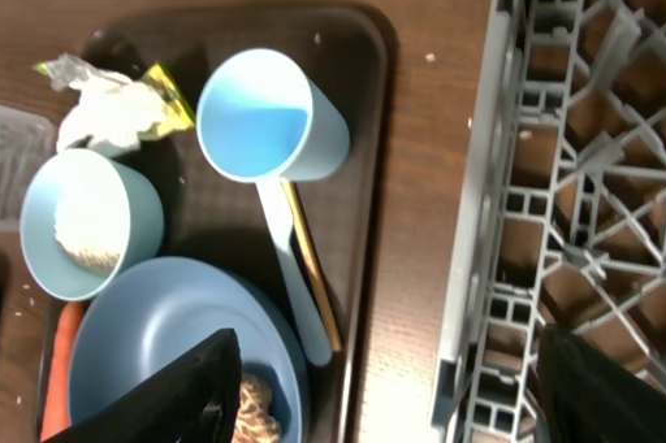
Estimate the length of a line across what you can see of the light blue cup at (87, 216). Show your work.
True size: about 12.0 cm
Endpoints: (24, 258), (146, 178)
Size in pixels = sqrt((146 - 24)^2 + (258 - 178)^2) = 146 px
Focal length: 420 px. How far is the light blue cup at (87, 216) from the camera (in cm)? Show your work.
Depth = focal length * true size / size in pixels = 420 * 12.0 / 146 = 34.5 cm
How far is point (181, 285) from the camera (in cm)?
32.0
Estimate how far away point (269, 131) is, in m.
0.291
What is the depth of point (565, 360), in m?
0.086
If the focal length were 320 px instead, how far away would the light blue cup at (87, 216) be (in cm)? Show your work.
Depth = focal length * true size / size in pixels = 320 * 12.0 / 146 = 26.3 cm
